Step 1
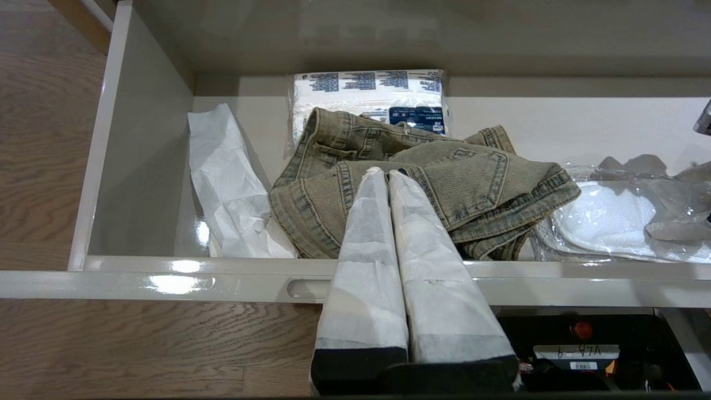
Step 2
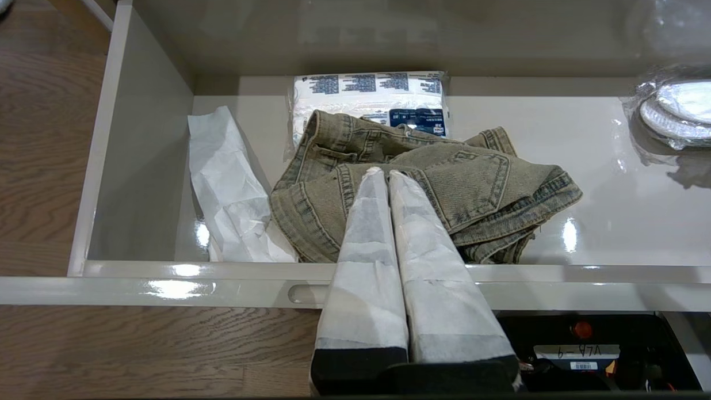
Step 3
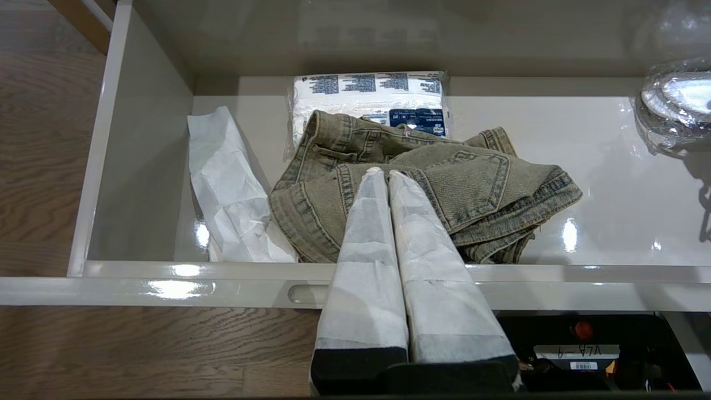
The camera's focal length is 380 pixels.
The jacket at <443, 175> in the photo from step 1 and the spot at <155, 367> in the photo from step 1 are 78 cm apart.
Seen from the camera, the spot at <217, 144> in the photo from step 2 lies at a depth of 46 cm.
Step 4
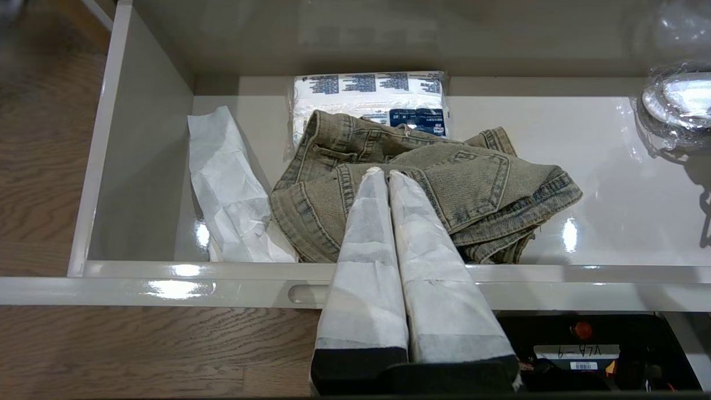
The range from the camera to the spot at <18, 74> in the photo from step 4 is 95 cm.
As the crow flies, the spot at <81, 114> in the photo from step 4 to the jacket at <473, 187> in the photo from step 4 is 103 cm.
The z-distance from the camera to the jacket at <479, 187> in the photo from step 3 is 31 cm.
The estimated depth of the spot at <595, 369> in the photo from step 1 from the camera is 57 cm.
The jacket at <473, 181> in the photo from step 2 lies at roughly 32 cm from the camera.
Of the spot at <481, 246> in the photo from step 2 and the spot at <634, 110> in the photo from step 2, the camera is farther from the spot at <634, 110> in the photo from step 2.
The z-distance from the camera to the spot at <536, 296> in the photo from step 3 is 27 cm.
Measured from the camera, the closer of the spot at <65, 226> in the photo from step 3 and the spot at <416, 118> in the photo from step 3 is the spot at <416, 118> in the photo from step 3.
